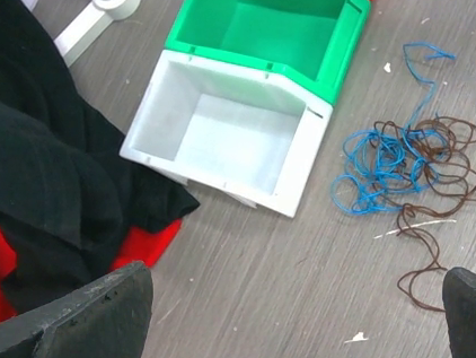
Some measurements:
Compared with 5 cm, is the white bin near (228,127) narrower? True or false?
false
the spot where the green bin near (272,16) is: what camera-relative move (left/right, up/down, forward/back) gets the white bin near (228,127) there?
4.9 cm right, 13.2 cm up, 1.4 cm forward
